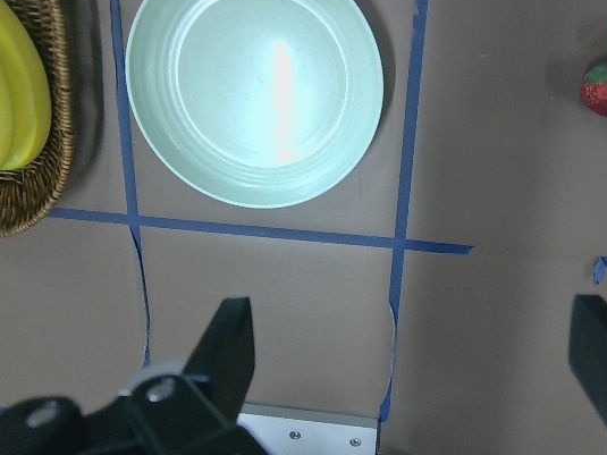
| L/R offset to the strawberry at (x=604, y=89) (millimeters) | right by 148 |
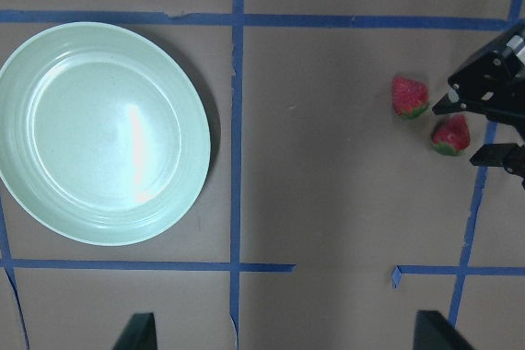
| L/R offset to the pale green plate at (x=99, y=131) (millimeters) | left by 160 |
